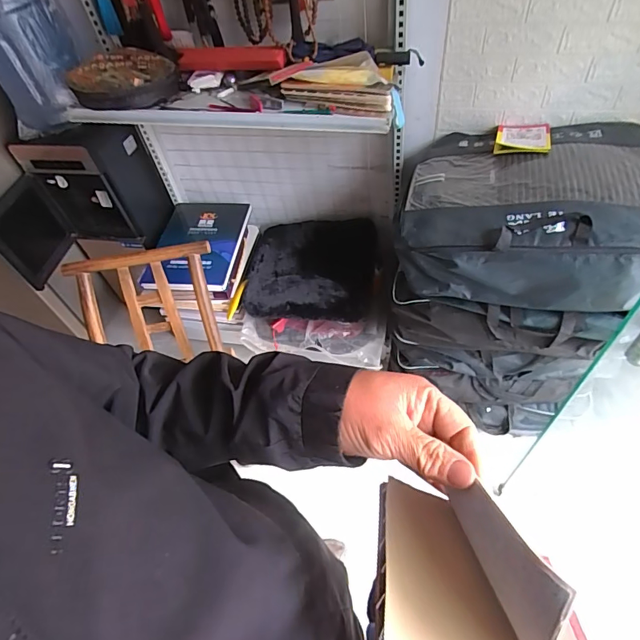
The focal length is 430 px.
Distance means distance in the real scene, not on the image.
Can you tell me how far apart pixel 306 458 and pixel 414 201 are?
3.158ft

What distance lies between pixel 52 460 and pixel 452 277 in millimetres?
1013

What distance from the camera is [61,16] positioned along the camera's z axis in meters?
1.181

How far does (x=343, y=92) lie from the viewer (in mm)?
1013

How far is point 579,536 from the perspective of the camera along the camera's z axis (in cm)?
146.5

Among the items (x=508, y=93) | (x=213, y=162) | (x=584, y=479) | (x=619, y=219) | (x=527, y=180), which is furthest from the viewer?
(x=213, y=162)

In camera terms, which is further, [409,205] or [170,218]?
[170,218]

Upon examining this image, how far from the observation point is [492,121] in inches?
49.51

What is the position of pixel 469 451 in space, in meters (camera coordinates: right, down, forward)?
(0.105, 0.091, 0.304)

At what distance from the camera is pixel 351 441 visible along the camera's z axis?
12.40 inches

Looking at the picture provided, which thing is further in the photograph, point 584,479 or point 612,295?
point 584,479

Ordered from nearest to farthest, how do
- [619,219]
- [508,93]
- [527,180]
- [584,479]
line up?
1. [619,219]
2. [527,180]
3. [508,93]
4. [584,479]

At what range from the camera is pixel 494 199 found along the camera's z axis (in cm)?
106.2

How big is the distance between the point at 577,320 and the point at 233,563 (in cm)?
104.0

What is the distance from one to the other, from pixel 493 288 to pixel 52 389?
39.99 inches

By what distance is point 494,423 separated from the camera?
1.487 m

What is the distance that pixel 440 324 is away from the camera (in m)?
1.252

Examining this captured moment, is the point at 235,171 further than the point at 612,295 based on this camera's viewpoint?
Yes

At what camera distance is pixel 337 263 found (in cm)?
165.0

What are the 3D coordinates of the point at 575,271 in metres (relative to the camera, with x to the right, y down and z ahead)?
(0.575, -0.111, 0.934)

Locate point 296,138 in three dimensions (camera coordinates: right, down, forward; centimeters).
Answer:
(-8.1, -64.0, 145.0)

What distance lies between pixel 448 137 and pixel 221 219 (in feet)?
2.987

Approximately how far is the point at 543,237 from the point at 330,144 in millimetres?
811
